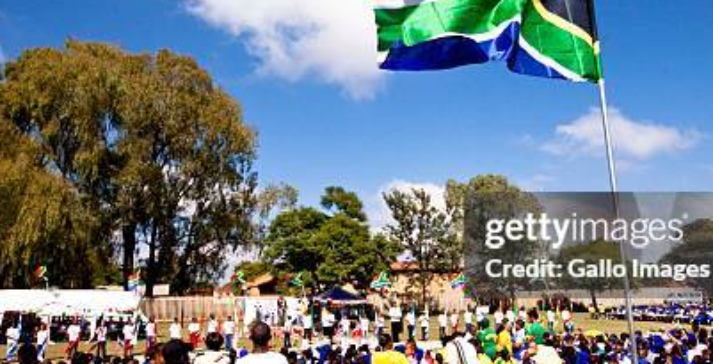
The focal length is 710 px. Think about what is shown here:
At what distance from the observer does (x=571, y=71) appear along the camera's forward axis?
7.19m

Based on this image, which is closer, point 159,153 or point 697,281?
point 159,153

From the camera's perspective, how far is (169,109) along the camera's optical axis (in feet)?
131

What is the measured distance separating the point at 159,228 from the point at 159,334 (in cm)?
628

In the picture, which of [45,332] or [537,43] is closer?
[537,43]

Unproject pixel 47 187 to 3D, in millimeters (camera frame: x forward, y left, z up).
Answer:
(35064, 15092, -242)

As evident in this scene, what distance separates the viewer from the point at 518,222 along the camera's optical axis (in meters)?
61.2

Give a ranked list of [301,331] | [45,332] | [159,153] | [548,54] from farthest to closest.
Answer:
[159,153] → [301,331] → [45,332] → [548,54]

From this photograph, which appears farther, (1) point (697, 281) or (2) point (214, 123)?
(1) point (697, 281)

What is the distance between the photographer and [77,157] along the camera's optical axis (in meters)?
37.3

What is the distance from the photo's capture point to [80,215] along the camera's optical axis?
118 ft

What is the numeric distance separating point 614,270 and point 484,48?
60.5 m

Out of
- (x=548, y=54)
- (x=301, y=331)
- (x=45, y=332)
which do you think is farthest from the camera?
(x=301, y=331)

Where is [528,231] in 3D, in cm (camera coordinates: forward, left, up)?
(6162, -1490, -427)

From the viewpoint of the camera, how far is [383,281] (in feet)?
126

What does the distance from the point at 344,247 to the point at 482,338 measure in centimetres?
4993

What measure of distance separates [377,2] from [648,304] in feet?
223

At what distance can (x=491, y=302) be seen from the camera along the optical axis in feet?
189

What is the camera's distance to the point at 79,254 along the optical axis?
36158mm

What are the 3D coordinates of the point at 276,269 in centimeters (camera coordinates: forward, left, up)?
(7267, 808, -877)

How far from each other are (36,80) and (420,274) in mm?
36251

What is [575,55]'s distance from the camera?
721 cm

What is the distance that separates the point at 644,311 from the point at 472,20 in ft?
183
